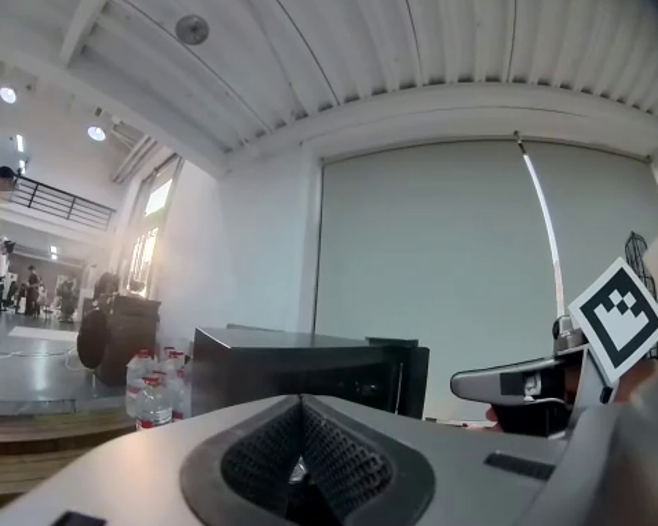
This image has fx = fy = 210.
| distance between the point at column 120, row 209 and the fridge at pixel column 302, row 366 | 729 cm |
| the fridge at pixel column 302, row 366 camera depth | 28 cm |
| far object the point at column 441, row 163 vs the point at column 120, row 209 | the point at column 120, row 209 |
